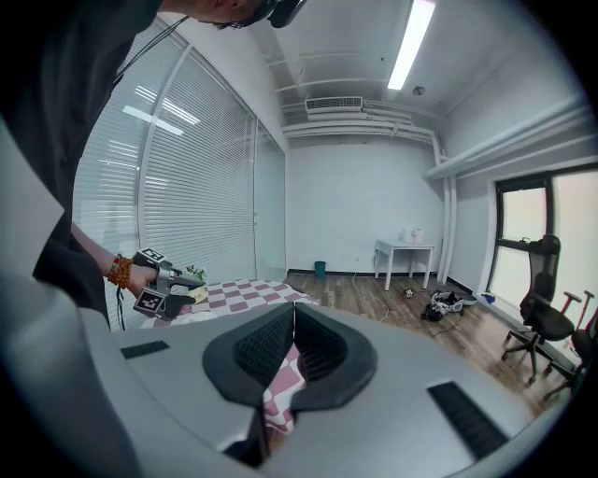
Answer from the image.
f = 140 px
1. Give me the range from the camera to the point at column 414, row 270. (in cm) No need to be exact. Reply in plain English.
233 centimeters, roughly.
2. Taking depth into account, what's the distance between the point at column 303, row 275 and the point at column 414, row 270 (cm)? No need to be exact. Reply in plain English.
The distance is about 230 centimeters.
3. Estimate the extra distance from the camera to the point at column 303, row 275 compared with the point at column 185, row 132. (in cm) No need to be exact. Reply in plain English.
Around 216 centimeters, I think.
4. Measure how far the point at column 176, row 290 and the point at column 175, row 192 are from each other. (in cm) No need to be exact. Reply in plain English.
Looks like 57 centimeters.
